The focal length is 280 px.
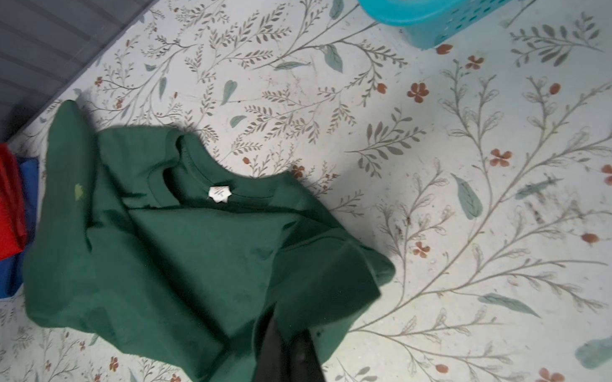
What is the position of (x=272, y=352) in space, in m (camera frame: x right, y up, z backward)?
(-0.009, -0.040, -0.078)

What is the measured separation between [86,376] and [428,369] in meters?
0.418

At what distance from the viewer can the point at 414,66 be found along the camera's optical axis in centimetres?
24.8

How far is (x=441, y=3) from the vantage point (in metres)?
0.143

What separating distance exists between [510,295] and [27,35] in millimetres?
684

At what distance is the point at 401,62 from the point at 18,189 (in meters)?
0.608

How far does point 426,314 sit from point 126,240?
311 millimetres

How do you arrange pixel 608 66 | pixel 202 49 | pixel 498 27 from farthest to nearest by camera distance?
pixel 202 49 → pixel 498 27 → pixel 608 66

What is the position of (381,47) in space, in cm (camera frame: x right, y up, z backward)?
(7.0, 12.7, -26.1)

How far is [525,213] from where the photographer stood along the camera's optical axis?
21.0 cm

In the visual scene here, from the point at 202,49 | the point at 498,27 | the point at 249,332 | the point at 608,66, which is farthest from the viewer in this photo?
the point at 202,49

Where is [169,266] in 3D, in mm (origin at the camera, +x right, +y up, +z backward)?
(-156, -79, -319)

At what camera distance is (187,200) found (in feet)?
1.076

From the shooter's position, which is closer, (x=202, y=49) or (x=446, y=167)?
(x=446, y=167)

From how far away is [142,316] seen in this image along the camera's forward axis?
28.1 cm

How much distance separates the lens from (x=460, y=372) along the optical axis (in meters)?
0.217

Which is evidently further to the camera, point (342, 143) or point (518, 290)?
point (342, 143)

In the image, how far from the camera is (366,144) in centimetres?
25.8

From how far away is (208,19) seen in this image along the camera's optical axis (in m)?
0.353

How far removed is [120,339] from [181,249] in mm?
120

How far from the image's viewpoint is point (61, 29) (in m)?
0.419

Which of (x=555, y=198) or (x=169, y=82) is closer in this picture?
(x=555, y=198)
